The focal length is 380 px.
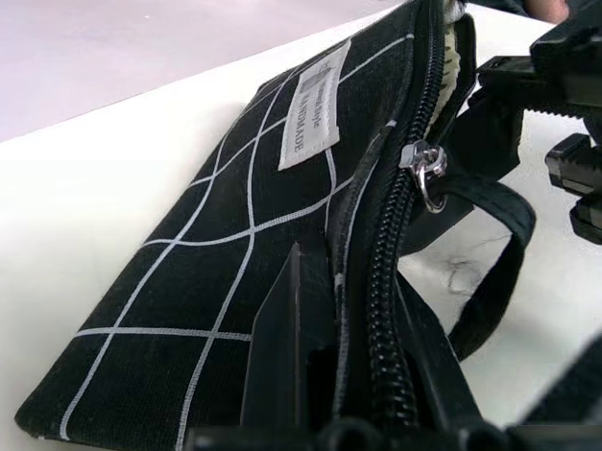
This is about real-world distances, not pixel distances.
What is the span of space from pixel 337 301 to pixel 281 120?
0.11 meters

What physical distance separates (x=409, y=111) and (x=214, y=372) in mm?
86

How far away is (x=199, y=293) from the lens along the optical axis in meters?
0.12

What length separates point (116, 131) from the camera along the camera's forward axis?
0.756ft

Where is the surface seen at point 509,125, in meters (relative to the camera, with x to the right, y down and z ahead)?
(0.070, -0.034, 0.127)

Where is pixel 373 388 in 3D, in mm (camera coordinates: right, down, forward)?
(12, 26, 59)

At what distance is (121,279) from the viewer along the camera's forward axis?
0.481ft

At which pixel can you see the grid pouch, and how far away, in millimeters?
(234, 255), 127 millimeters

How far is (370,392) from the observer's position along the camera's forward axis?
0.06 m

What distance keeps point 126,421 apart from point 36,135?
18.9 centimetres

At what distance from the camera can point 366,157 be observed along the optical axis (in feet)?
0.30

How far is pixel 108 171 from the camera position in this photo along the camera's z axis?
203 mm

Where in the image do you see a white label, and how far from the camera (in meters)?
[315,106], 0.144 meters

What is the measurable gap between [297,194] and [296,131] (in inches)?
1.27

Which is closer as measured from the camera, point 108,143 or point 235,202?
point 235,202

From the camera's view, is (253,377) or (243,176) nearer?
(253,377)

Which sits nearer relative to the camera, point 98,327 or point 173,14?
point 98,327

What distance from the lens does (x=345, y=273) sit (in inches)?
2.82

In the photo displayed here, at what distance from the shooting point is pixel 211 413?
0.10 metres
